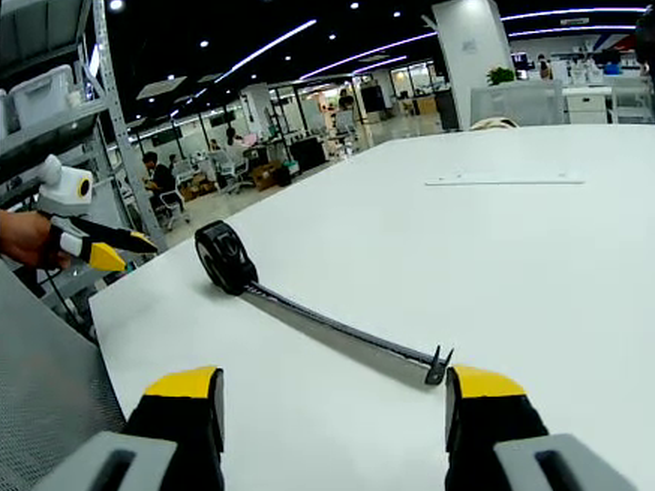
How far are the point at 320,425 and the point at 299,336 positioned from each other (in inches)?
4.06

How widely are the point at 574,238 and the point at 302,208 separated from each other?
504mm

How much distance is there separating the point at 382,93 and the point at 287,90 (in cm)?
178.1

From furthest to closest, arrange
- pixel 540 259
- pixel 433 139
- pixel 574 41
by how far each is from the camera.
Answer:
pixel 574 41, pixel 433 139, pixel 540 259

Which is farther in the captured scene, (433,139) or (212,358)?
(433,139)

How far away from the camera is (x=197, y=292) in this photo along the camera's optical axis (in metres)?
0.42

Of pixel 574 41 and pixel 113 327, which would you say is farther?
pixel 574 41

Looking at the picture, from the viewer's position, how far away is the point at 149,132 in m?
4.79

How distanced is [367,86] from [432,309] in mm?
5669

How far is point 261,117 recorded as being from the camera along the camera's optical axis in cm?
525.6

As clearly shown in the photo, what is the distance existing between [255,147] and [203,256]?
489.9cm

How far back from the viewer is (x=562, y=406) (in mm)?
128

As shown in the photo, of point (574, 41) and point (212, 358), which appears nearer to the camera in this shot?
point (212, 358)

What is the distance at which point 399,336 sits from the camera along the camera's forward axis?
24.0 cm

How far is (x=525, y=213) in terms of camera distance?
349 mm

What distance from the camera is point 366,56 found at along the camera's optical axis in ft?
16.24

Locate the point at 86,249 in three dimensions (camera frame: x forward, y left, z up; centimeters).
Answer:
(30.5, 29.4, -1.1)

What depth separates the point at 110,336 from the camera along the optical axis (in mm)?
354

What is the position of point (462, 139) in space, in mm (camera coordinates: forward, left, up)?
(876, -417, 322)

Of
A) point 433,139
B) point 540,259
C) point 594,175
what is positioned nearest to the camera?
point 540,259

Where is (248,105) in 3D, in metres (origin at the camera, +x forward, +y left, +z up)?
(5.186, 1.452, 2.503)

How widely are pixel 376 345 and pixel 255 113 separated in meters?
5.70

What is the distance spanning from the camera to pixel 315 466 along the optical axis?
6.02 inches
